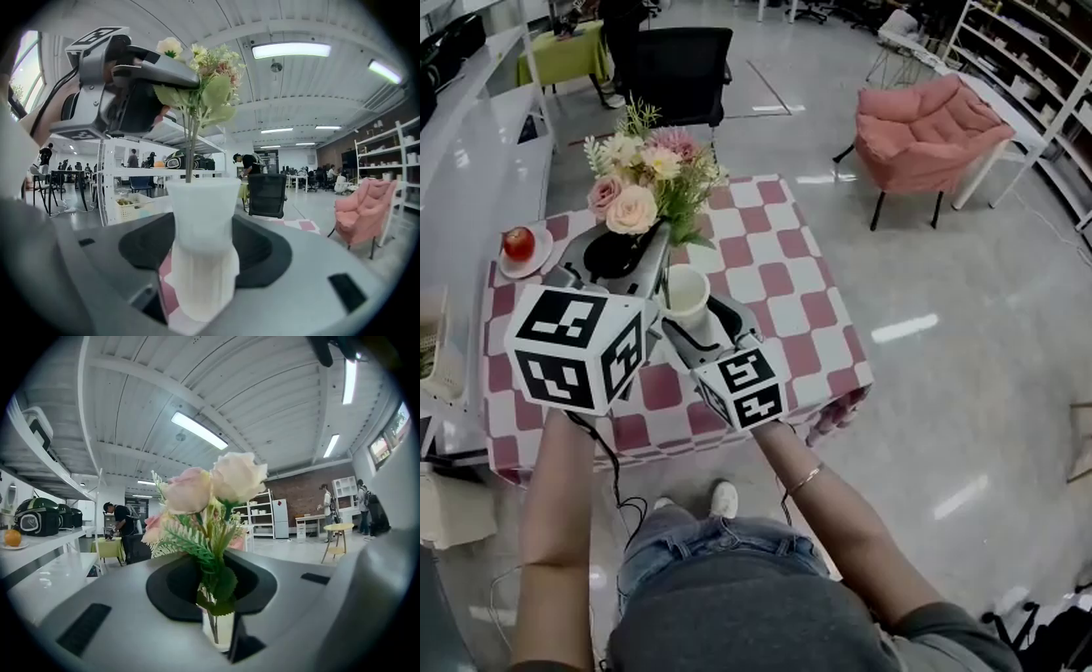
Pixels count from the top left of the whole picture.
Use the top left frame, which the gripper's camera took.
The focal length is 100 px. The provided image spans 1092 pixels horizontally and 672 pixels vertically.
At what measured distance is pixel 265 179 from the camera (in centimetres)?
112.6

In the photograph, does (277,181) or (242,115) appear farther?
(242,115)

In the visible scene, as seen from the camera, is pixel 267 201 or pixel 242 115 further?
pixel 242 115

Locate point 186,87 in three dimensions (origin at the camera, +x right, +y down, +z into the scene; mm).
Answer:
(-23, -106, 110)

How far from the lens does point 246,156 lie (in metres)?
2.35

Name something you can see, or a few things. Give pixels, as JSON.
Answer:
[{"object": "vase", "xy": [203, 217]}]

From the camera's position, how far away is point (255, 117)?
3.03 meters

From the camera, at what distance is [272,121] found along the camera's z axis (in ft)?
10.26

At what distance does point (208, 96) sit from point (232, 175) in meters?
5.51

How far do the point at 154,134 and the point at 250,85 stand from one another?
2.29 m

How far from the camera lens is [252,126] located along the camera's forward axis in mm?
3732

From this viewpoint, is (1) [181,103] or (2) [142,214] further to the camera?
(2) [142,214]

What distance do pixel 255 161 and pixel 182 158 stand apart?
1.84 m

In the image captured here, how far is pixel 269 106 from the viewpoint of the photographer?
2164 millimetres

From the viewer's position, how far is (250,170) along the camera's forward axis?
2.27 m

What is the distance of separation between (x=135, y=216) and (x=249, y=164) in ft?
7.78

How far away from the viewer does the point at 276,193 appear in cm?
108.0

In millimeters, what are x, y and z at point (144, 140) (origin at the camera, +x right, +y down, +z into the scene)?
(-772, -348, 1132)
